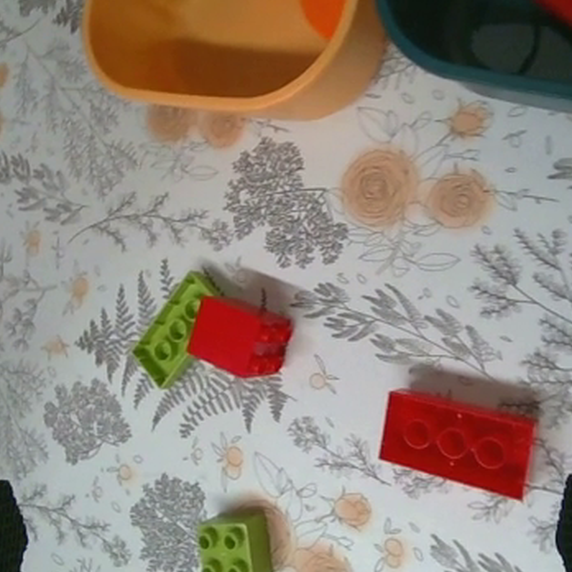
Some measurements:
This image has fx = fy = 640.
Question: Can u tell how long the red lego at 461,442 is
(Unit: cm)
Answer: About 6.1 centimetres.

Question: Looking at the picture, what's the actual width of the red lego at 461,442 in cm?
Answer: About 3.3 centimetres.

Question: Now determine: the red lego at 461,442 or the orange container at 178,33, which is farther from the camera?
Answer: The orange container.

